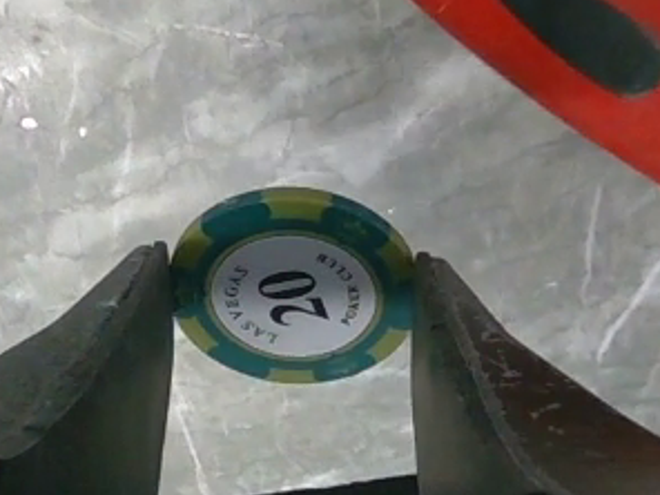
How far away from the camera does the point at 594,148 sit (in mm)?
198

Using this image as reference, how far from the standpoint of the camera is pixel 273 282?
0.492 ft

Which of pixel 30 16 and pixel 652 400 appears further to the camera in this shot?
pixel 652 400

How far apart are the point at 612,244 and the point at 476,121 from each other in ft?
0.145

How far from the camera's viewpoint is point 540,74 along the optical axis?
0.173 metres

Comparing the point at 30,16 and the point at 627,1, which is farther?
the point at 30,16

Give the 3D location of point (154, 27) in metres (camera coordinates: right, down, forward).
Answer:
(-0.034, -0.043, 0.184)

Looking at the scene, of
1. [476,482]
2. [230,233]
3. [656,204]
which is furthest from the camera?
[656,204]

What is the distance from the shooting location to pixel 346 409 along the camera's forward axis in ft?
0.796

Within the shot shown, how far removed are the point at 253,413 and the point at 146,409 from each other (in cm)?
13.3

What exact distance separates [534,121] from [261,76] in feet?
0.184

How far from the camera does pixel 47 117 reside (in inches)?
7.72

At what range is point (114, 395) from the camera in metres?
0.096

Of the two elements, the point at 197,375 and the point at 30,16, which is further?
the point at 197,375

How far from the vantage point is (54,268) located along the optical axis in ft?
0.718

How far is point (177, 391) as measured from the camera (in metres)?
0.241

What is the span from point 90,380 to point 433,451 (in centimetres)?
3.9

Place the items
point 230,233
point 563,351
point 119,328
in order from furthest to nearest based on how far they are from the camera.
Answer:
point 563,351 > point 230,233 > point 119,328

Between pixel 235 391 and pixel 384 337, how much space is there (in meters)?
0.090

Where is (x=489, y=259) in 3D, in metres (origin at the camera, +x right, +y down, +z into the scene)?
(0.036, 0.002, 0.215)

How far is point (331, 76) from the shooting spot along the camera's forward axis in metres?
0.190

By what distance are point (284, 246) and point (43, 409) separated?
64 millimetres

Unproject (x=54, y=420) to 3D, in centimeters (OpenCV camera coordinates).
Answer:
(-2.3, 1.4, 8.3)
